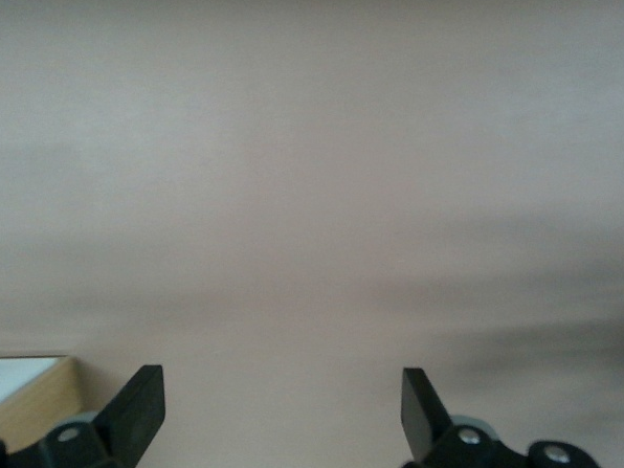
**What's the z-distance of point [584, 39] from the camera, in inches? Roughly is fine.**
17 in.

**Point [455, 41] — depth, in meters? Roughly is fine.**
0.44 m.

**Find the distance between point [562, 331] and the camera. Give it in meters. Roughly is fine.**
0.49 m.

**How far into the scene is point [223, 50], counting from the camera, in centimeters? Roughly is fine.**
45 cm.

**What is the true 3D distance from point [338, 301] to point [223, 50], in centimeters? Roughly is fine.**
32 cm.

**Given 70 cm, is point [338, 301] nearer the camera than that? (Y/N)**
Y.

